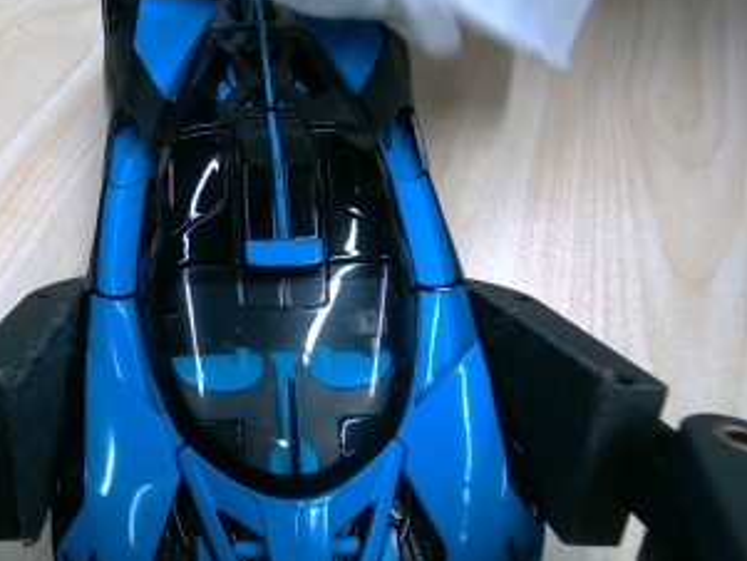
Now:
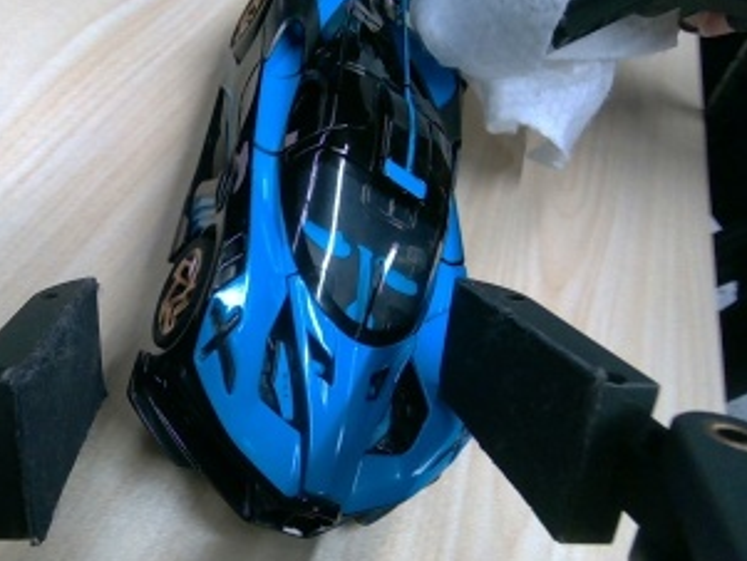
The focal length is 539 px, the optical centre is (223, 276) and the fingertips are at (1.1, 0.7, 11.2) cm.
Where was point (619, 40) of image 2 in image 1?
out of view
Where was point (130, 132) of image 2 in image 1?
[70, 248]
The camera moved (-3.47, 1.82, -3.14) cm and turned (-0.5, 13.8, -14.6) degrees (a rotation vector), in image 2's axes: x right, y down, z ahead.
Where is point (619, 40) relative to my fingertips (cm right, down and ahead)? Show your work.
Match in image 1: out of view, so can't triangulate
Estimated depth: about 14.2 cm
Right of the camera: about 10.6 cm
Down from the camera: about -6.3 cm
Offset = (right, down, depth) - fingertips = (10.6, -6.3, 14.2) - (1.1, 0.7, 11.2) = (9.5, -7.0, 3.0) cm
Would the fingertips close on that exact spot? no
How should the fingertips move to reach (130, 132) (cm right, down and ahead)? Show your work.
Match in image 1: (70, 248)
Lens distortion: small
With the camera's turn undone = (70, 248) rotated by (0.5, -13.8, 14.6) degrees = (-68, 181)
Parallax in x = -68 - 130 = -198 px
Pixels from centre = -68 - 223 = -291 px
Depth = (focal length * move right - pixels from centre * move ahead) / parallax = (539 * (-3.47) - (-291) * (-3.14)) / (-198) = (-1870.33 - 913.74) / (-198) = -2784.07 / (-198) = 14.1 cm
Right of the camera = (x - centre x) * depth / focal length = (130 - 223) * 14.1 / 539 = -2.4 cm
Down from the camera = (y - centre y) * depth / focal length = (132 - 276) * 14.1 / 539 = -3.8 cm
Offset = (right, down, depth) - fingertips = (-2.4, -3.8, 14.1) - (1.1, 0.7, 11.2) = (-3.5, -4.5, 2.9) cm
Would the fingertips close on that exact spot? no
